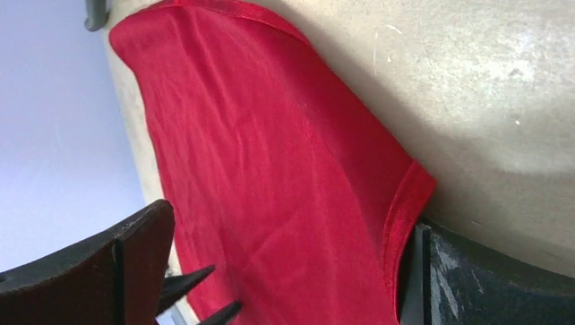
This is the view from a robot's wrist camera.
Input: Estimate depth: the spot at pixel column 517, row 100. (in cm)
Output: 9.9cm, roughly.
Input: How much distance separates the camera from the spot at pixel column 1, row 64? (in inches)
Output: It's about 25.8in away.
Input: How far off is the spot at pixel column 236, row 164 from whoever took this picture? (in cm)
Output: Around 27.3cm.
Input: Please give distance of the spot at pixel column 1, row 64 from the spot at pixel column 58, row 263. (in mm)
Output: ~747mm
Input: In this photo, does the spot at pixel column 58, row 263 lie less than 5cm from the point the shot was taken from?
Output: No
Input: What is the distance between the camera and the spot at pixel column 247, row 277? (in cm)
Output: Maybe 32.8cm.
